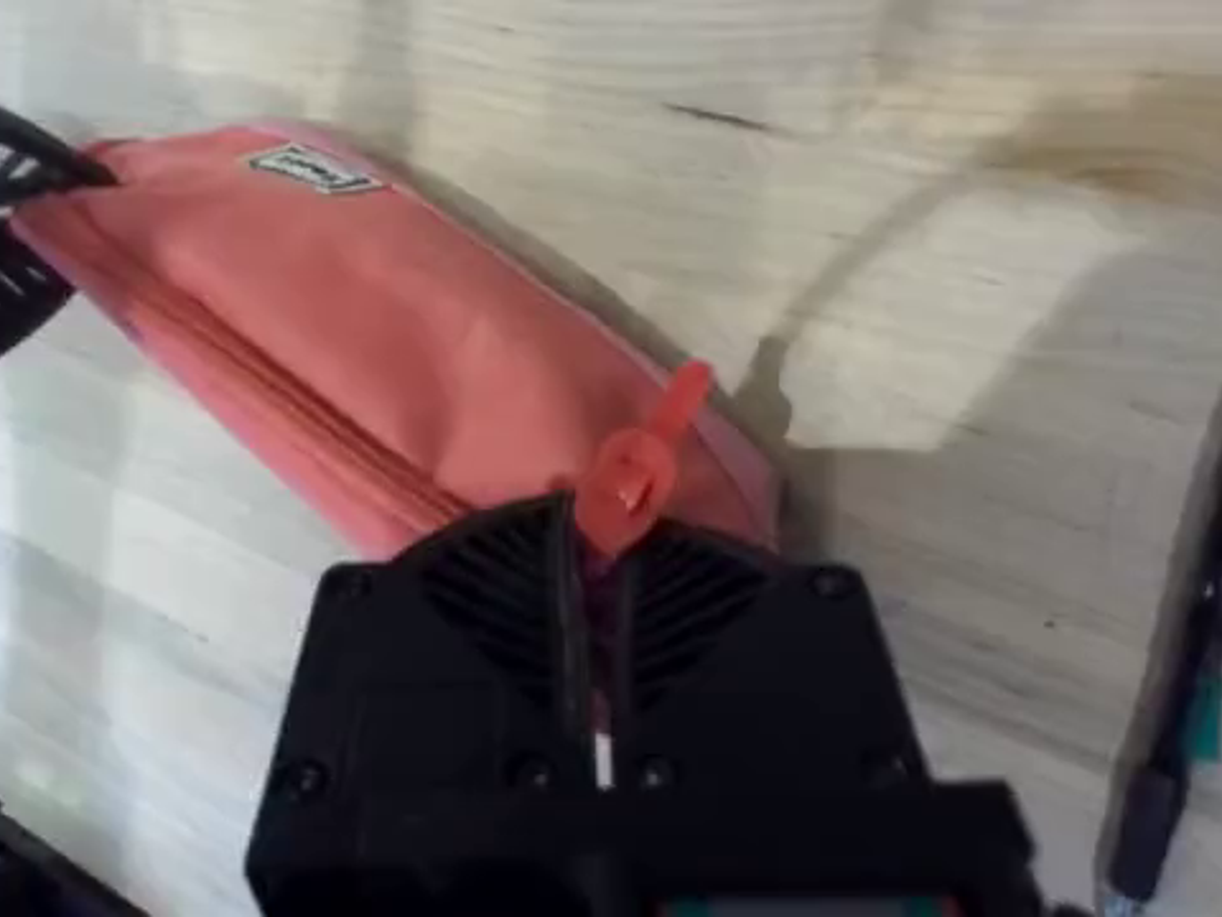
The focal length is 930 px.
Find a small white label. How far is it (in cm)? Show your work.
Position in the image: (288, 161)
Opposite edges: (266, 152), (372, 190)
Size in the image = sqrt((372 - 266)^2 + (190 - 152)^2) = 113 px
Physical size: about 3.3 cm
Distance = focal length * physical size / size in the image = 930 * 3.3 / 113 = 27.2 cm
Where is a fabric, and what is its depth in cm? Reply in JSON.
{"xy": [413, 380], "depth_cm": 22.1}
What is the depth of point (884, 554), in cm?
24.8
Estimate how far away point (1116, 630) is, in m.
0.227
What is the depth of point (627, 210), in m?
0.263
